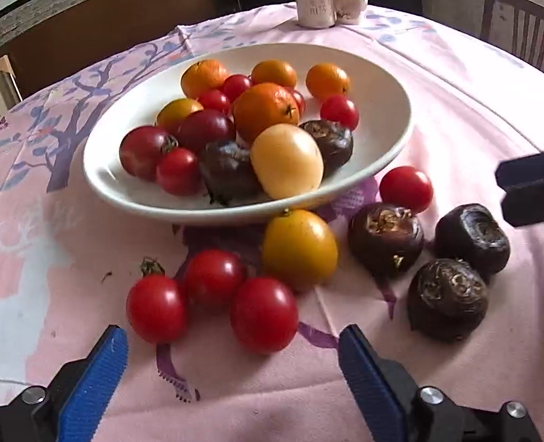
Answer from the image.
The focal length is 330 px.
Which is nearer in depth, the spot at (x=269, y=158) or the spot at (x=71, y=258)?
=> spot at (x=269, y=158)
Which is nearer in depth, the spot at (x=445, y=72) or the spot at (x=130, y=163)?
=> spot at (x=130, y=163)
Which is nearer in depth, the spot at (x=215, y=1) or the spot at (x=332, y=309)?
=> spot at (x=332, y=309)
